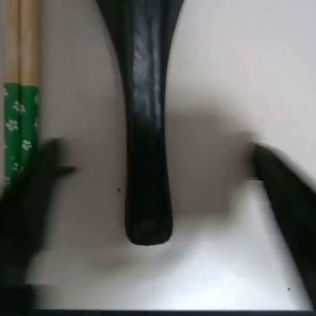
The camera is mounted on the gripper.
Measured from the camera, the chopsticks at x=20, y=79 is 13 cm away.
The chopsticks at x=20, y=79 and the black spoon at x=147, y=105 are 6 cm apart.
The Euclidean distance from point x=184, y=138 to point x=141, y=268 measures 8 cm.
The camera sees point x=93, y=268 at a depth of 16 cm.
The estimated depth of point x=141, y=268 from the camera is 16 cm.
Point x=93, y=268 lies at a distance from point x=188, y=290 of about 6 cm.
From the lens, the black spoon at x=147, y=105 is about 13 cm away.
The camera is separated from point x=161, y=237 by 15 cm.
